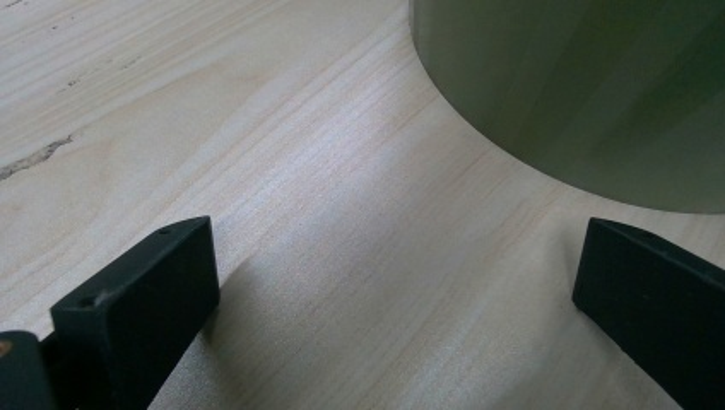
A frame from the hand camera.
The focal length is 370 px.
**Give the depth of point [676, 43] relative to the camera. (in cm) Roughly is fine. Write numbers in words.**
seven centimetres

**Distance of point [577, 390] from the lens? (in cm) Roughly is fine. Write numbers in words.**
nine centimetres

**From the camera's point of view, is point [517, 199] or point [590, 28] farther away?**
point [517, 199]

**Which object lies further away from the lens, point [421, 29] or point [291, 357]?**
point [421, 29]

